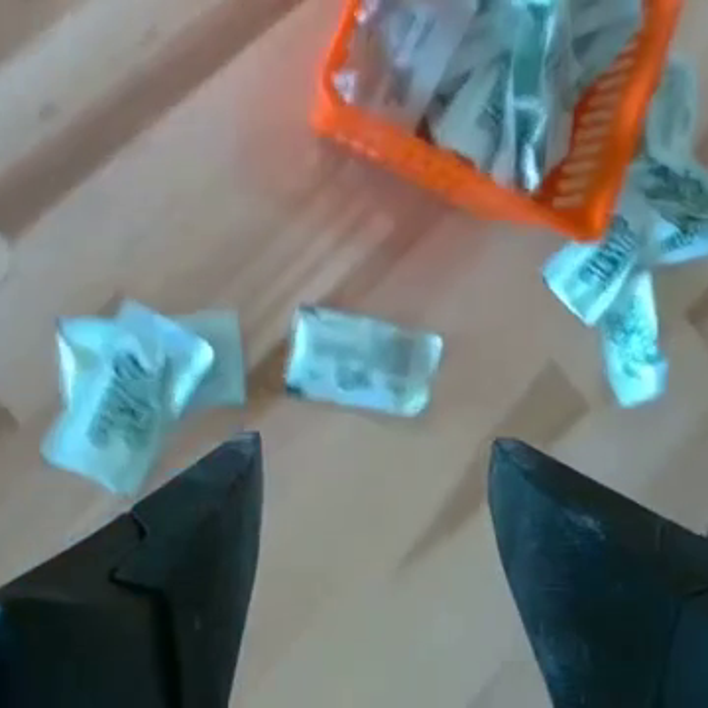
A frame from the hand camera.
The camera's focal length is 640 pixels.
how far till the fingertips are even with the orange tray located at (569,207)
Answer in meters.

0.142

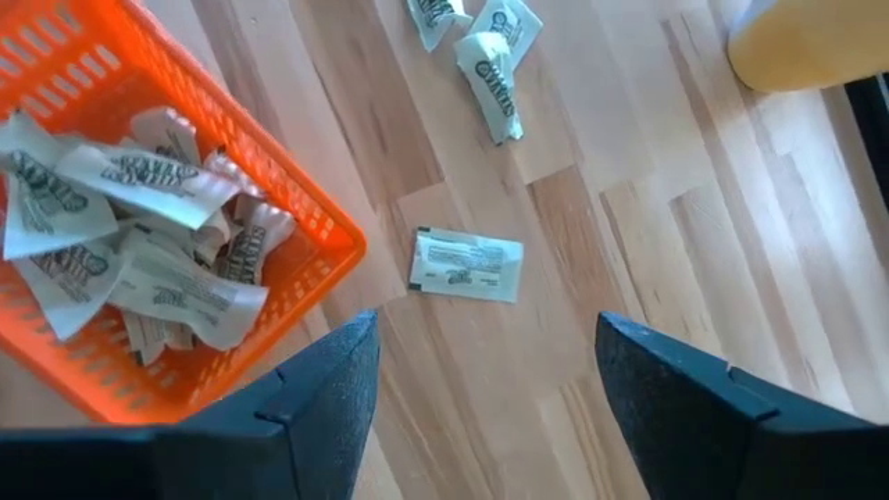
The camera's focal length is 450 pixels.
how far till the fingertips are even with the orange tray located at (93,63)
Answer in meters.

0.115

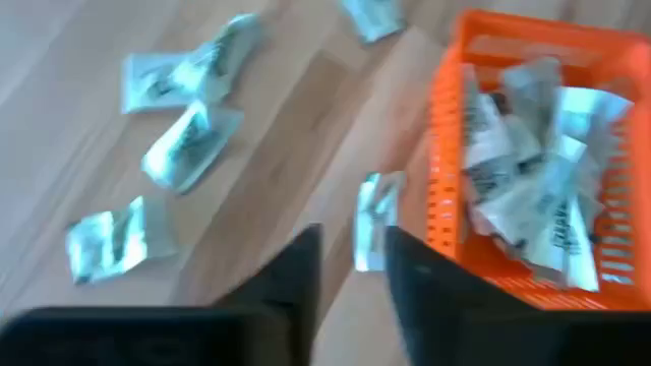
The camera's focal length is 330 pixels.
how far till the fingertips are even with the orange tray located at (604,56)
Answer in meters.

0.104

